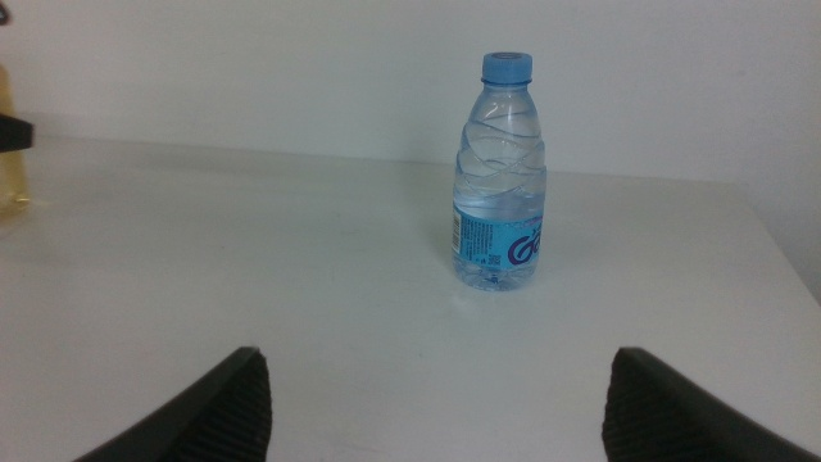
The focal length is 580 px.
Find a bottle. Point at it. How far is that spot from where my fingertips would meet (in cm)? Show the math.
Where the fingertips would meet: at (442, 386), depth: about 11.9 cm
Bottle: at (500, 158), depth: about 37.8 cm
Ahead = object depth - fingertip depth = 37.8 - 11.9 = 25.9 cm
Right of the fingertips: about 5.2 cm
Down from the fingertips: about -7.9 cm
Distance = sqrt(ahead^2 + right^2 + down^2) = sqrt(25.9^2 + 5.2^2 + (-7.9)^2) = 27.6 cm
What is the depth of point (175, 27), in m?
0.627
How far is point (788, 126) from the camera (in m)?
0.562
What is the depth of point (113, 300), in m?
0.424
